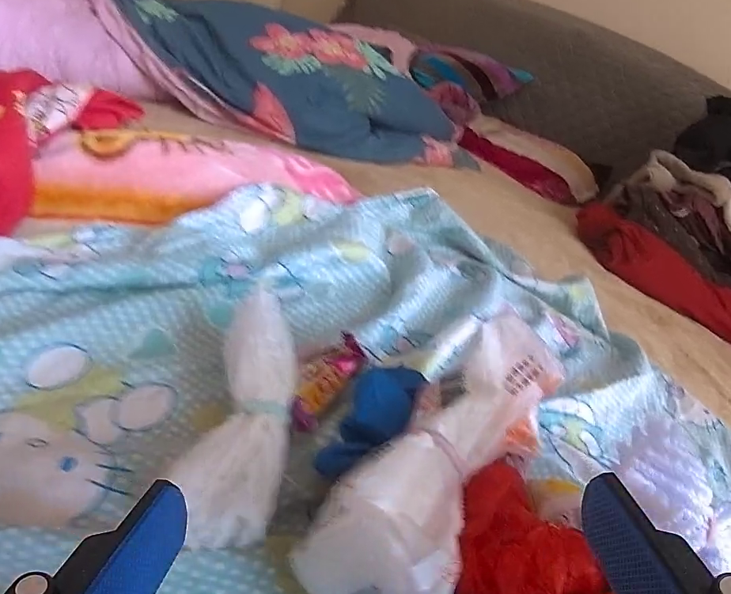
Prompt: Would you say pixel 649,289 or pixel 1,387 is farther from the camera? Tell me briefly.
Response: pixel 649,289

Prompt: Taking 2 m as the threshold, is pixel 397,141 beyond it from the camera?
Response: No

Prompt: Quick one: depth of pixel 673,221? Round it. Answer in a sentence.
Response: I'd say 0.81 m.

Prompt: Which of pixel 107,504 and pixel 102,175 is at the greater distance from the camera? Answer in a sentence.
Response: Pixel 102,175 is more distant.

